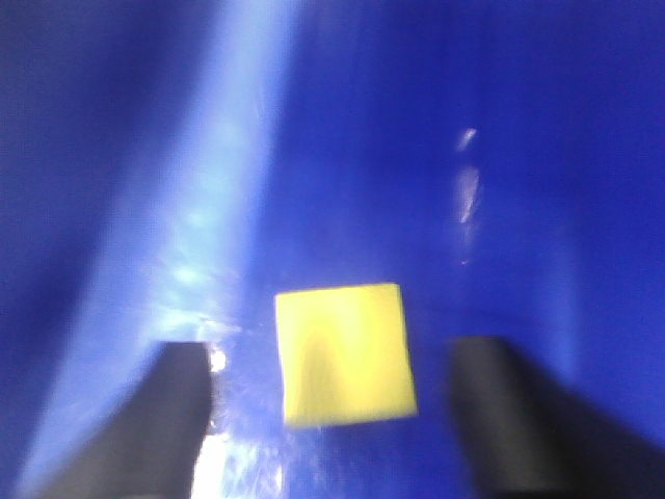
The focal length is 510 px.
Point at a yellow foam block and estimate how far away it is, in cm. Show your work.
Location: (340, 335)
Edges: (339, 288), (351, 422)
Span in the image = sqrt((351 - 339)**2 + (422 - 288)**2) = 135 px
Real span ~ 6.1 cm
Depth = focal length * real span / span in the image = 510 * 6.1 / 135 = 23.0 cm
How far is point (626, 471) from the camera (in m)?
0.067
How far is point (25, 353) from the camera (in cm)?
27.3
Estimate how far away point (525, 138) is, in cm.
35.9
